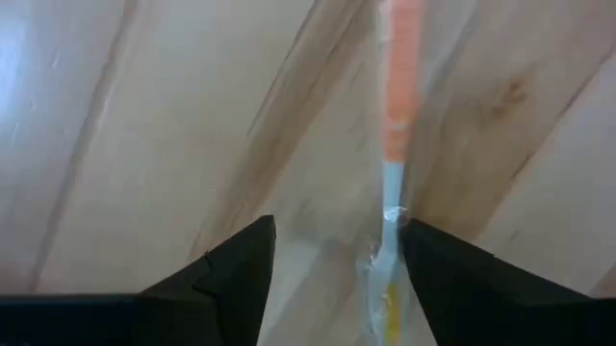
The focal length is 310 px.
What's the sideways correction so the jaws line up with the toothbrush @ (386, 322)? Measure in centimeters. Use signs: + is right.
1.9

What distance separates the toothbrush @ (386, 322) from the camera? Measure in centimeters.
11.8

